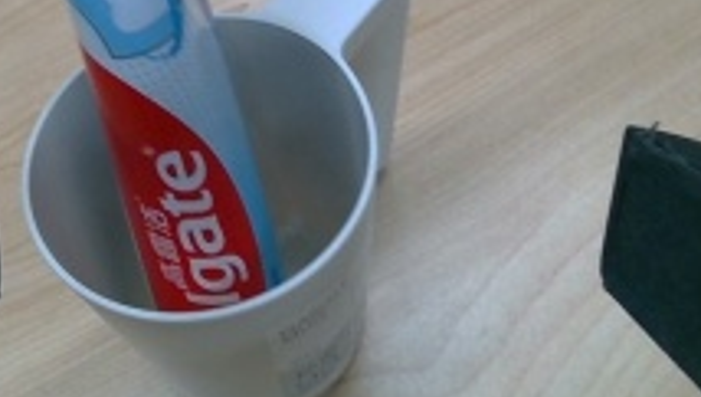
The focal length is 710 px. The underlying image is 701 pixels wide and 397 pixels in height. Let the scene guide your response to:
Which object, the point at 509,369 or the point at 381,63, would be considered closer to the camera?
the point at 381,63

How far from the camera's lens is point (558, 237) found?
24.6cm

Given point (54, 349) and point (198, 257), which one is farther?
point (54, 349)

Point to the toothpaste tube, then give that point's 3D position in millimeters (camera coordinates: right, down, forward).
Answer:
(145,37), at (-35, -28, 118)

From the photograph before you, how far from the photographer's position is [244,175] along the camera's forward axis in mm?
150

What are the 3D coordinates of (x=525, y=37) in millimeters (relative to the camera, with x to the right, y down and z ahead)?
(67, -63, 286)

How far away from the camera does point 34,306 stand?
0.23 metres

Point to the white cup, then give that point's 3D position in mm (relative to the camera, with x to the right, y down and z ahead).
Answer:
(260, 352), at (-19, 32, 151)

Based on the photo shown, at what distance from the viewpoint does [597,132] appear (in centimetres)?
26.5

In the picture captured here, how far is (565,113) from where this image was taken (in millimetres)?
269

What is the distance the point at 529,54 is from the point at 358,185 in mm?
142

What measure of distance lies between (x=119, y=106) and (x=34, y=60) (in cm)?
18.8

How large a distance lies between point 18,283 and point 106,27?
15.4cm

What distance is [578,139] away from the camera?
0.26 metres

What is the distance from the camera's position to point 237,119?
0.15 m

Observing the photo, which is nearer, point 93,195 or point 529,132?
point 93,195

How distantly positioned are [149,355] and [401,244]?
0.11 metres

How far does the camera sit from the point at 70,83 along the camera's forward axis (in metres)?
0.15

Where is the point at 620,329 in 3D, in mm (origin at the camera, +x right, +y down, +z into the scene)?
(78, 38, 232)
